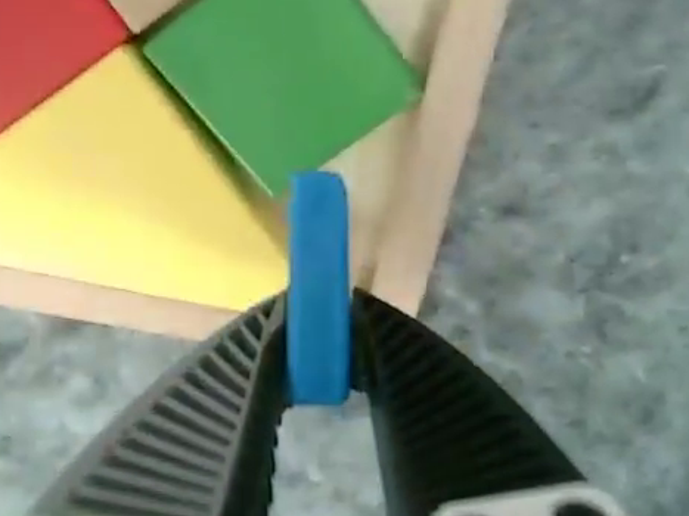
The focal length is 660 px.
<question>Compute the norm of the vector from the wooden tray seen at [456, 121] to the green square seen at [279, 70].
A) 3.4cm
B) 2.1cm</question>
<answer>A) 3.4cm</answer>
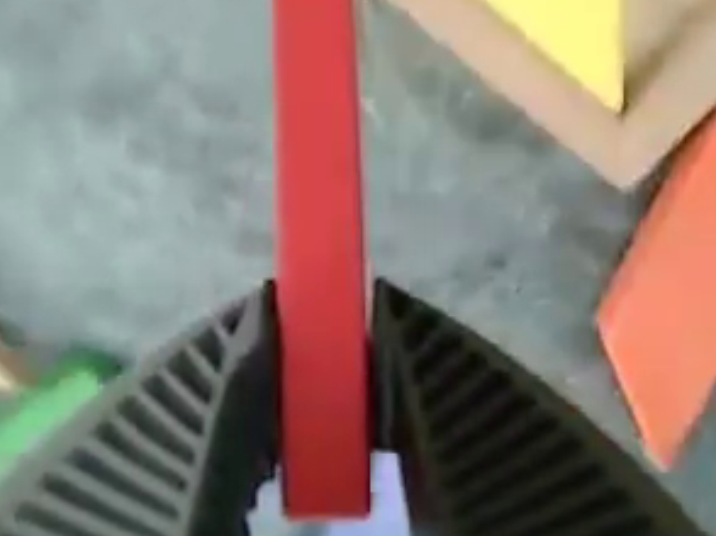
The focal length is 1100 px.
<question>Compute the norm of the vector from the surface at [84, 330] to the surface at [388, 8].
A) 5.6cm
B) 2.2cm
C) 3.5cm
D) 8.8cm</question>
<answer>D) 8.8cm</answer>
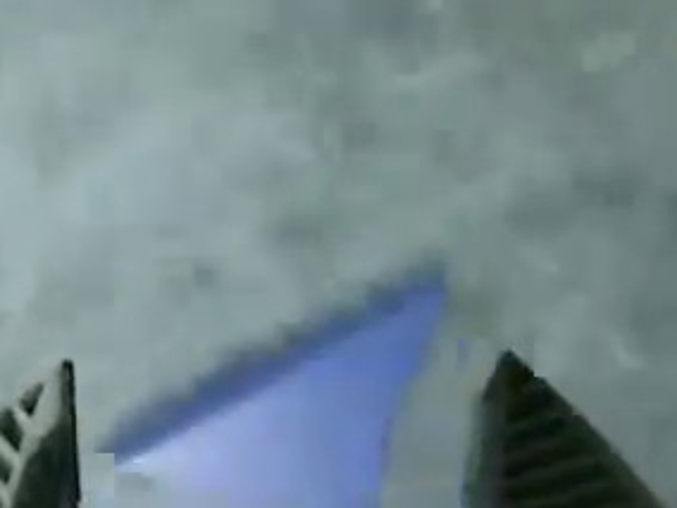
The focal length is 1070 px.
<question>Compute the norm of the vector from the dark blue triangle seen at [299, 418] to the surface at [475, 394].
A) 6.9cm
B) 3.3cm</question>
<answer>B) 3.3cm</answer>
